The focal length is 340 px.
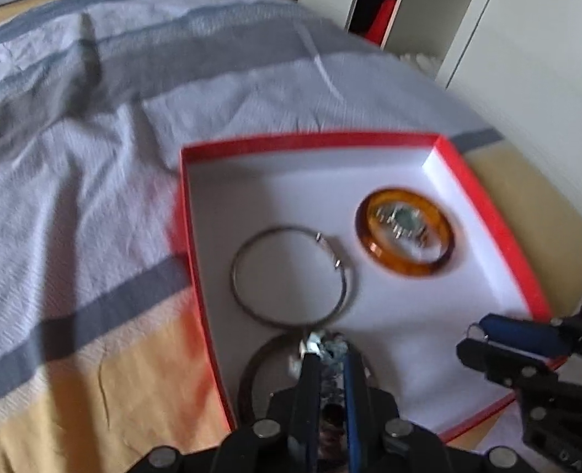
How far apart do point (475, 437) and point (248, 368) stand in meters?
0.137

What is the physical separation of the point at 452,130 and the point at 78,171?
35.0cm

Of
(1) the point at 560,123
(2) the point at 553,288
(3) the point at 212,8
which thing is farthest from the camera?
(1) the point at 560,123

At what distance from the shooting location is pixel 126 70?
12.89 inches

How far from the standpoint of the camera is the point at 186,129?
266 millimetres

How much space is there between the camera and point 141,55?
35.4 cm

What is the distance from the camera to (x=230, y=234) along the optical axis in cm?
21.5

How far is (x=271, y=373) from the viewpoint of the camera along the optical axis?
0.551 ft

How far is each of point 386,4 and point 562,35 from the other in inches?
29.91

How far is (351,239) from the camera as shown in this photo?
0.226 metres

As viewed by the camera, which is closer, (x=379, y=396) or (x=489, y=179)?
(x=379, y=396)

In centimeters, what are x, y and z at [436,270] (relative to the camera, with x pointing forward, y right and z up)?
(22.2, 10.1, -2.3)

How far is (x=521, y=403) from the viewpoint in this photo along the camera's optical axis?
0.112 metres

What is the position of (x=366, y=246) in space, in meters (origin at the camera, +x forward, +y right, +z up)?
(0.218, 0.049, -0.006)

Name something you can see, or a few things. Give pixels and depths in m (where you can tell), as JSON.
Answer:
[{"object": "amber bangle", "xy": [407, 234]}, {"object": "red box", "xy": [481, 200], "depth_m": 0.224}, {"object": "striped bedspread", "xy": [63, 124], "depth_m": 0.247}, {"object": "thin silver bangle", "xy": [290, 278]}]

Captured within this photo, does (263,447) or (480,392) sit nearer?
(263,447)

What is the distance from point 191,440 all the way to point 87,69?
406mm

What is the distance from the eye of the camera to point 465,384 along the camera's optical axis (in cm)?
17.5
